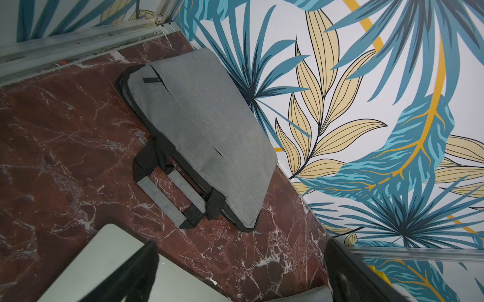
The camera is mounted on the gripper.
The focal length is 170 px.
Prompt: how far ahead along the gripper direction is the grey laptop bag at [182, 95]
In inches, please. Just the number.
Response: 12.3

Prompt: Please report the left/right offset of the grey laptop bag at [182, 95] from the gripper. In inches, please. Just the number. Positive means right.
Response: -5.0

Prompt: Vertically, in the gripper's view, how far is the grey laptop bag at [182, 95] from the jaws' center line? In inches, please. Just the number. Count down as positive.
Response: -0.9

